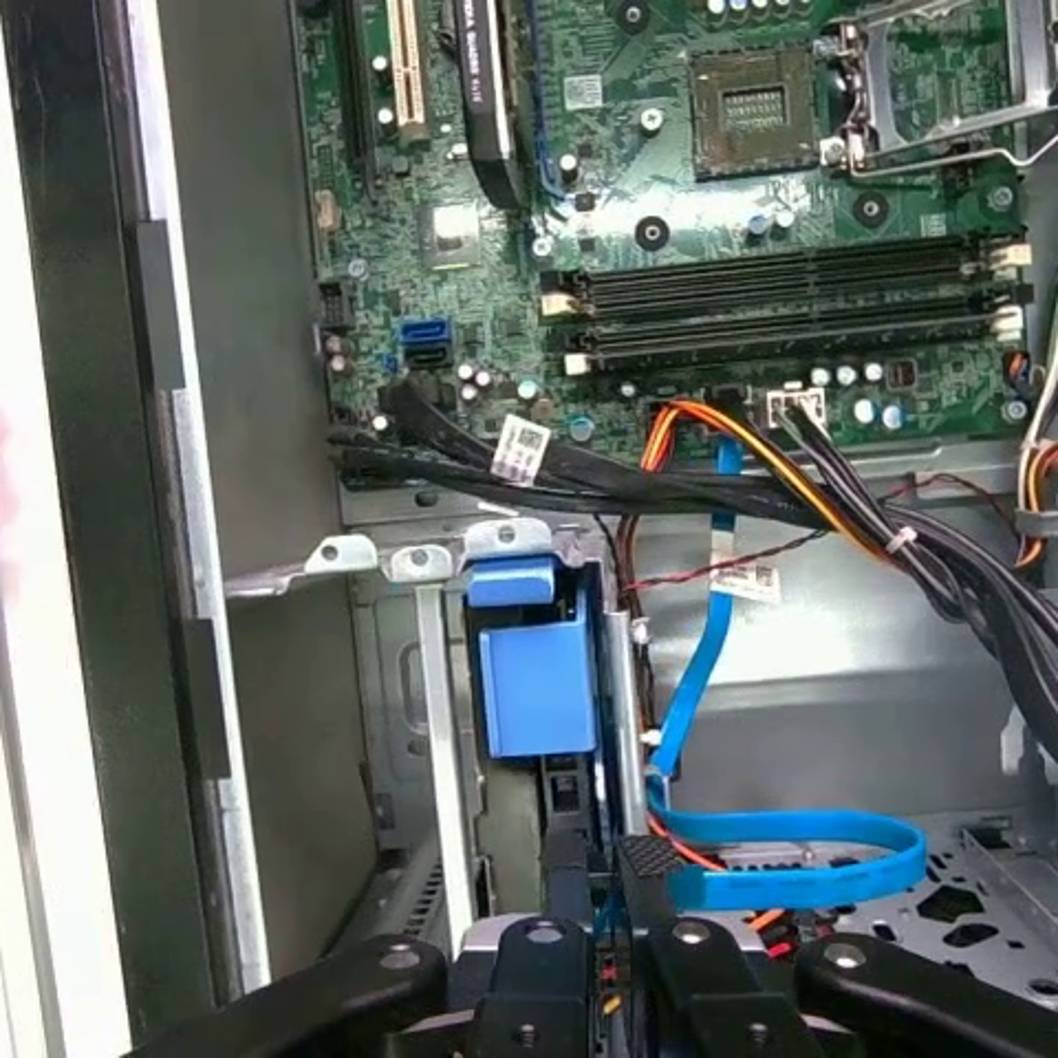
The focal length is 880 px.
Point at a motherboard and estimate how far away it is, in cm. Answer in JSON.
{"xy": [598, 210], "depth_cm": 30.7}
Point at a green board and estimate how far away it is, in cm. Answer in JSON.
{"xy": [415, 247], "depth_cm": 31.3}
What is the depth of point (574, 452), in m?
0.244
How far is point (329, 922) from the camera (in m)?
0.263
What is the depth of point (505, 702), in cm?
17.7
